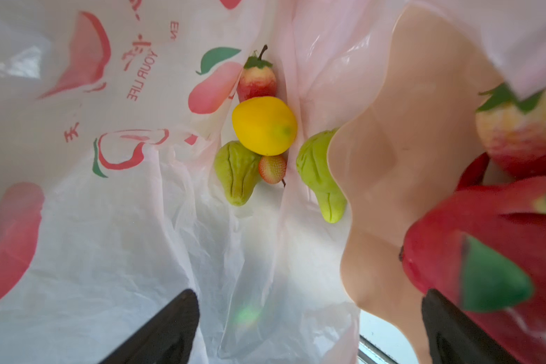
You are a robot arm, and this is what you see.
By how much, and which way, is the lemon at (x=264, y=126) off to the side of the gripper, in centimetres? 4.5 cm left
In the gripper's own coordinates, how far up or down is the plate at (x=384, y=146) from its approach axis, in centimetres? 2.1 cm up
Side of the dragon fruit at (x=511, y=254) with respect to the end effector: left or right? Right
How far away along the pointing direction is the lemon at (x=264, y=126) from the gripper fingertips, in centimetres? ~19.0 cm
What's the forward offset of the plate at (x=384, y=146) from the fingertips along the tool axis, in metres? ~0.106 m
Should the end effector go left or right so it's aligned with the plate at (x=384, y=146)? Right
